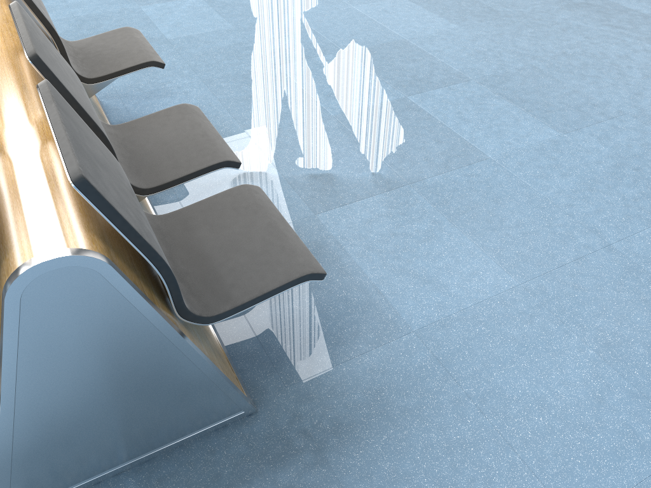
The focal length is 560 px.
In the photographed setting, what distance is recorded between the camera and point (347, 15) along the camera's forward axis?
4.29 m

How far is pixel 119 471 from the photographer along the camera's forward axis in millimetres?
1560

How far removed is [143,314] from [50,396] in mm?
289

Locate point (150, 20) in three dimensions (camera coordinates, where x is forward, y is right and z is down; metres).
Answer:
(4.16, -1.29, -1.65)

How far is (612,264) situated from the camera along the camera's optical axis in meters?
2.23

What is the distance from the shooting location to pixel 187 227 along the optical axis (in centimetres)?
177

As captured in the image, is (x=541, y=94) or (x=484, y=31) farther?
(x=484, y=31)

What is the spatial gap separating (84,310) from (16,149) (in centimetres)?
47

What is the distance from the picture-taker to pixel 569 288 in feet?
6.97

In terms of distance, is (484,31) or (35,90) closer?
(35,90)

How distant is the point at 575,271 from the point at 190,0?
3.72 meters

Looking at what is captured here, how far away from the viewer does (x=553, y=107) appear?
3.21 meters

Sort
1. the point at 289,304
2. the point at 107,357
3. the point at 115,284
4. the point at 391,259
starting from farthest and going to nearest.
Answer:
the point at 391,259 > the point at 289,304 > the point at 107,357 > the point at 115,284

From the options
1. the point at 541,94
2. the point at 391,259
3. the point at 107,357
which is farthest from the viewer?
the point at 541,94

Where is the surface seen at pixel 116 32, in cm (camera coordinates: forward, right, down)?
(292, -109, -110)

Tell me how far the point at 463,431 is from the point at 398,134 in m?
1.38

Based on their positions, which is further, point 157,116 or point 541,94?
point 541,94

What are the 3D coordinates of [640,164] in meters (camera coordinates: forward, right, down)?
(2.77, 1.55, -0.39)

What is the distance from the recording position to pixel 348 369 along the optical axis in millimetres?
1839

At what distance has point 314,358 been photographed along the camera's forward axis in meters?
1.87

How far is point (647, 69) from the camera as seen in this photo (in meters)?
3.61

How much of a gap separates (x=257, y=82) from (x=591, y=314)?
1.60 metres

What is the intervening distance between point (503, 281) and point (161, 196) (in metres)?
1.51
